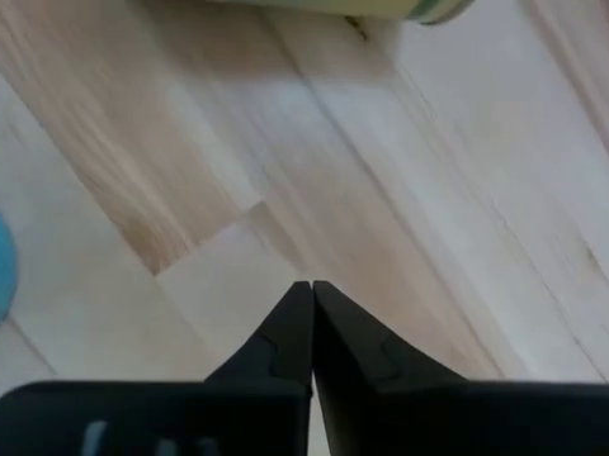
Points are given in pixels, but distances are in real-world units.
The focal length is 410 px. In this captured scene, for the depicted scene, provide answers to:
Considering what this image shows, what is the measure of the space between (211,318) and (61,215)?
0.058 meters

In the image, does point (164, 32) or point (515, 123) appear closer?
point (164, 32)

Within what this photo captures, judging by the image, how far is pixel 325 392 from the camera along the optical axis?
8.6 cm

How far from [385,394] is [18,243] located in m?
0.123

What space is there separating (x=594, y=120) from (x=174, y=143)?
5.82 inches

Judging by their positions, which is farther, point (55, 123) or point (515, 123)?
point (515, 123)

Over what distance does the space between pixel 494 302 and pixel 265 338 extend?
4.31 inches

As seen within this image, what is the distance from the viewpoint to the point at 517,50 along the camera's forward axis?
0.148 meters

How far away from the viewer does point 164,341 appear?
0.437 feet

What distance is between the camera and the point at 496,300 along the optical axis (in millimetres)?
152

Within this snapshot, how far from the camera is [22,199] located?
0.123m

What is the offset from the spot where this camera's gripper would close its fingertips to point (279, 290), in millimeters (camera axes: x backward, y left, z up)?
(-29, 11, -2)

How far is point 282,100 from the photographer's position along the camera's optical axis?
0.443ft

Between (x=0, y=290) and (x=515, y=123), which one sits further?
(x=515, y=123)

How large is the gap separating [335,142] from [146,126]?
62 mm

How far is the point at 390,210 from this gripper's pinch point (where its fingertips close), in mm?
50

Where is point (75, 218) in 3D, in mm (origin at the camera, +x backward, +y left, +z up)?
(-126, 73, 3)

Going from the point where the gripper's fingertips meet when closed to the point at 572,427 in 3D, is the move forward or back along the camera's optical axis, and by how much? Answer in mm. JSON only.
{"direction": "back", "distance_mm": 73}

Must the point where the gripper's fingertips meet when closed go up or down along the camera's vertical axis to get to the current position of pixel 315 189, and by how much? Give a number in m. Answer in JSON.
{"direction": "up", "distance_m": 0.032}

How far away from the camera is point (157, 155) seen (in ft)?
0.425

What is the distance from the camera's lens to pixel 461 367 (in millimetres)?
152

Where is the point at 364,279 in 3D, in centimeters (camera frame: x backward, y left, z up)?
(-14.4, -2.0, -1.8)

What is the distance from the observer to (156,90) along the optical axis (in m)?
0.128

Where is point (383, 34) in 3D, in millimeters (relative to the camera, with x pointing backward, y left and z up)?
(-140, -26, 65)
